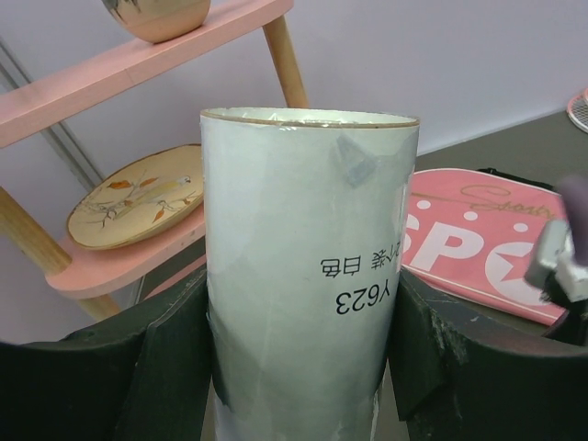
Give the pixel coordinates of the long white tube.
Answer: (x=309, y=230)
